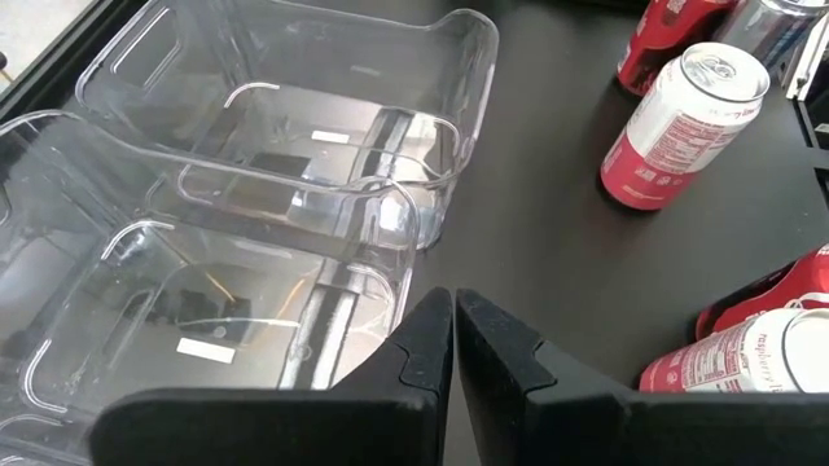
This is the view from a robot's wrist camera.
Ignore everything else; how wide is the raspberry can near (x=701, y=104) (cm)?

It's about 6.4 centimeters across.

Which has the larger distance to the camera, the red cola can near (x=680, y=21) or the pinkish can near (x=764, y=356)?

It would be the red cola can.

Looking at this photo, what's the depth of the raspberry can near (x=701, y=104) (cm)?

It's about 26.3 centimeters away.

